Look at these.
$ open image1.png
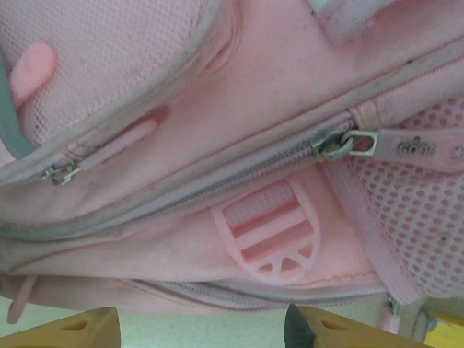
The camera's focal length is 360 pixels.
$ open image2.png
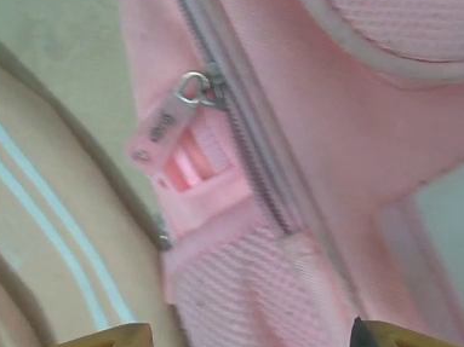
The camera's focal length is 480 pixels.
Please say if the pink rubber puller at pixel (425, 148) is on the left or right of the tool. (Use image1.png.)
right
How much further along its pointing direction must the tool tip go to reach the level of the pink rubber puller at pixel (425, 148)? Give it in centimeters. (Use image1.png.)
3.5 cm
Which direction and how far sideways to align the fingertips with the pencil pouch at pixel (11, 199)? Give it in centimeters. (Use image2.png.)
11.7 cm left
